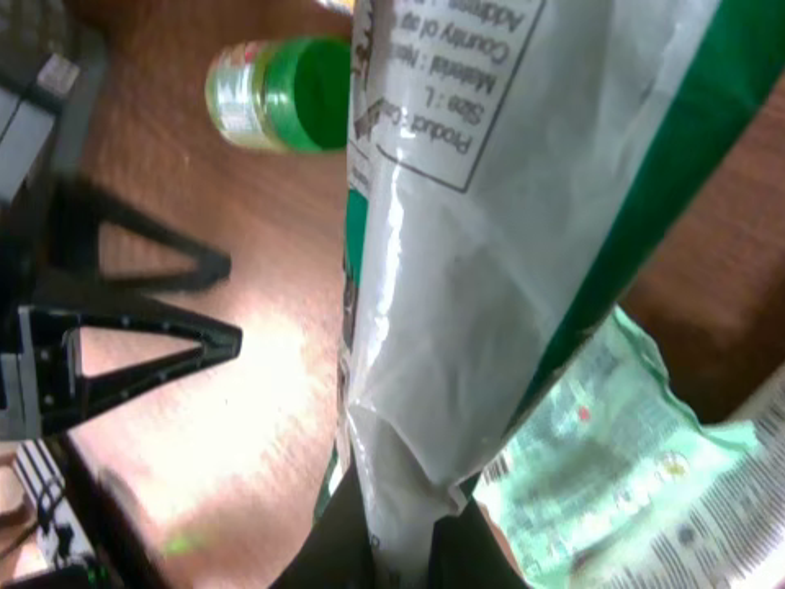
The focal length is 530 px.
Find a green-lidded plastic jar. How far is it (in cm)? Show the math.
Pixel: (277, 80)
Opposite edges: (278, 43), (278, 151)
Size in the image = 151 - 43 = 108 px
True size ≈ 6.1 cm
Depth = focal length * true size / size in the image = 530 * 6.1 / 108 = 29.9 cm
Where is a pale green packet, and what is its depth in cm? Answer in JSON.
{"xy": [610, 457], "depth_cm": 20.6}
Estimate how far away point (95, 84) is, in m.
0.543
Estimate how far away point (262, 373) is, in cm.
38.0
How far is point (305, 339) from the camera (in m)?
0.359
